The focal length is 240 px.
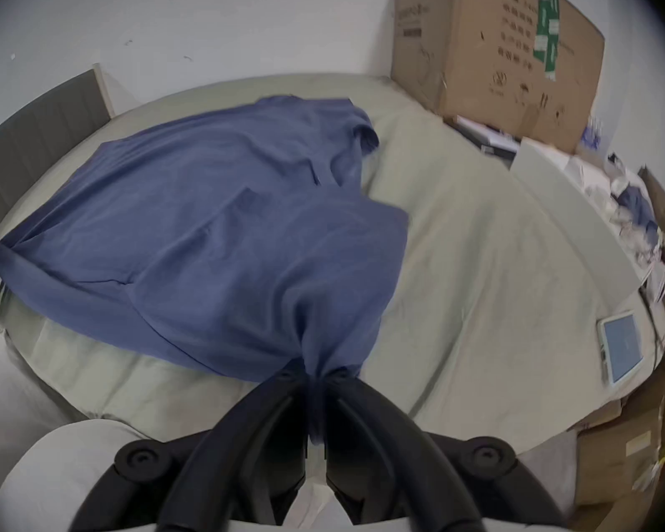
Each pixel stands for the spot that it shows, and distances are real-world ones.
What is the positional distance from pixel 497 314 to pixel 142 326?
0.268 meters

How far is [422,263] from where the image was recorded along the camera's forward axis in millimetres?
180

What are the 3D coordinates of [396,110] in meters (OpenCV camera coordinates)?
(0.147, -0.336, 0.436)

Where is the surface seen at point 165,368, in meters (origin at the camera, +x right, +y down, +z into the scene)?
(-0.115, 0.073, 0.128)

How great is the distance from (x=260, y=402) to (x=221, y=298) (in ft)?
0.296

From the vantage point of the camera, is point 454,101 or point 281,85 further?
point 281,85

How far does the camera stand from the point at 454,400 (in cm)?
11.7

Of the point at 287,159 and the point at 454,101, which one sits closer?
the point at 287,159

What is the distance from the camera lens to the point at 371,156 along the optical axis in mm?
277

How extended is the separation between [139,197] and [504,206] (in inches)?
17.19

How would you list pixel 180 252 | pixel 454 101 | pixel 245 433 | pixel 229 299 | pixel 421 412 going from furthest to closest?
pixel 454 101 → pixel 180 252 → pixel 229 299 → pixel 421 412 → pixel 245 433

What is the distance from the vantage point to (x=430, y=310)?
157mm

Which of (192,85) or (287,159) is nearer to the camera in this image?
(287,159)

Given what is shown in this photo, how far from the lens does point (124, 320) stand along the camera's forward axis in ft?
0.441

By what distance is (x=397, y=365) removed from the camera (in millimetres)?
134

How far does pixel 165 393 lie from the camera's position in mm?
118

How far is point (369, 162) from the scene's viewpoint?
267 millimetres

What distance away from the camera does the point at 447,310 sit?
156mm

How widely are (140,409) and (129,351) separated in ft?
0.159

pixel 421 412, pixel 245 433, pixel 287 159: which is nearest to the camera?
pixel 245 433

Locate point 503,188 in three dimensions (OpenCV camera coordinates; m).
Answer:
(0.239, -0.105, 0.265)

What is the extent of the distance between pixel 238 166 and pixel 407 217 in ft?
0.593

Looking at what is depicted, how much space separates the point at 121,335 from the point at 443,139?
0.500 meters
